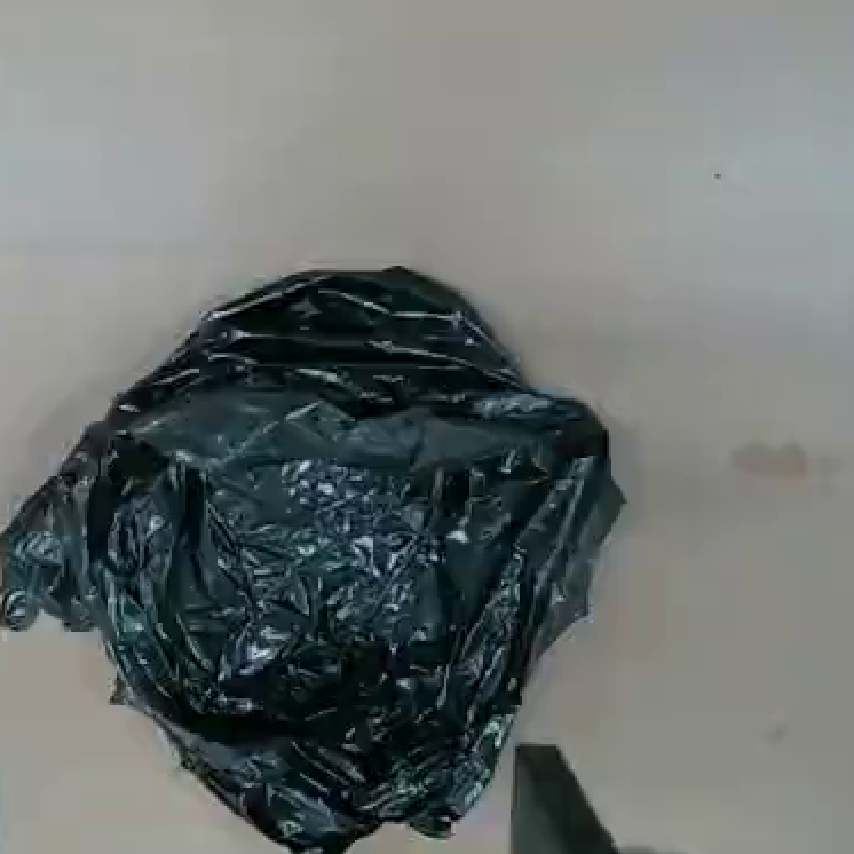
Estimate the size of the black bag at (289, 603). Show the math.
Physical span ≈ 33.5 cm
Edges: (174, 744), (502, 347)
Span in the image = √((502 - 174)² + (744 - 347)²) = 515 px
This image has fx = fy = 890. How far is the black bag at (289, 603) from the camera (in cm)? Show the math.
Depth = focal length × physical span / span in the image = 890 × 33.5 / 515 = 57.9 cm
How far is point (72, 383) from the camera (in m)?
0.588
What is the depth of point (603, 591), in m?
0.625
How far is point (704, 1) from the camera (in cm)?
53.0
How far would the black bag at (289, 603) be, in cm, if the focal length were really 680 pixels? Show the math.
Depth = focal length × physical span / span in the image = 680 × 33.5 / 515 = 44.2 cm
